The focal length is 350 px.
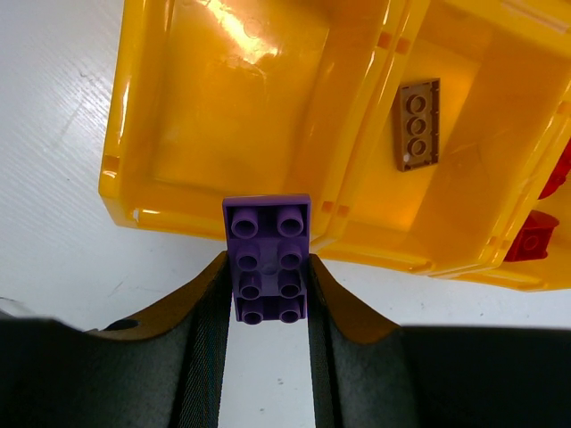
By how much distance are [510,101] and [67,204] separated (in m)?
0.30

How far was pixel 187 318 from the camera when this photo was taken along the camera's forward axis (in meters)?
0.08

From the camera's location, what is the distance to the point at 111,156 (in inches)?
6.36

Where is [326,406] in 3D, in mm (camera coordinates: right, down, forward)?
(10, 45, 81)

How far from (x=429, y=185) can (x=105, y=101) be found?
246mm

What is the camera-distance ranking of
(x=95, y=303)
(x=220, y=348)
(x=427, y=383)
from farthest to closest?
(x=95, y=303) > (x=220, y=348) > (x=427, y=383)

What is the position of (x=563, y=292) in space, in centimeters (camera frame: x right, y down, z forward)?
(30.4, 8.3, 37.6)

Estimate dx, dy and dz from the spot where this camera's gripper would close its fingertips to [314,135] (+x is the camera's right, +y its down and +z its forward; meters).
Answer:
(0.025, -0.069, 0.074)

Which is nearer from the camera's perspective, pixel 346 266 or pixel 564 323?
pixel 346 266

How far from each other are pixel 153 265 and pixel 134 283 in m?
0.02

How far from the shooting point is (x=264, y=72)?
230 mm

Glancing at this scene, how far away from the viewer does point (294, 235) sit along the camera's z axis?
13.0 cm

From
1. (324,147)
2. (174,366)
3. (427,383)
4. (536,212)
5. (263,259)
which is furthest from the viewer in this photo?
(536,212)

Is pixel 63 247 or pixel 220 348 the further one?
pixel 63 247

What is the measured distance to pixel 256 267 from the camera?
13.6 cm

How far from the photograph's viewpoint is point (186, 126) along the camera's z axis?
0.764ft

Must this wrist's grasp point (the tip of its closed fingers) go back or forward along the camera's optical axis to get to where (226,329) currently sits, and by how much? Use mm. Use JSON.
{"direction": "back", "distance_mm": 21}

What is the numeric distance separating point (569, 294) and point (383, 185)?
28.0 cm

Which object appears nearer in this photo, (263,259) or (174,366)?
(174,366)

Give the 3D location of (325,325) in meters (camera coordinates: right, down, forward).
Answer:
(0.010, 0.026, 0.084)

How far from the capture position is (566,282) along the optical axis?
28.8 centimetres

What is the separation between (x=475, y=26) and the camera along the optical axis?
0.18 meters

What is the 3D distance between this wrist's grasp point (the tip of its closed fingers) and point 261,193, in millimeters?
118

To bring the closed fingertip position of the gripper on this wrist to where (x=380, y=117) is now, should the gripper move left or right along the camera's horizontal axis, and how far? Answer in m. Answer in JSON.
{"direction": "right", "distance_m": 0.055}

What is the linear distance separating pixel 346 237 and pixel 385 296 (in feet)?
0.36

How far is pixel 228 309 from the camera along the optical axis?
13.3 cm

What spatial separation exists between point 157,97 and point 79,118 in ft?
0.18
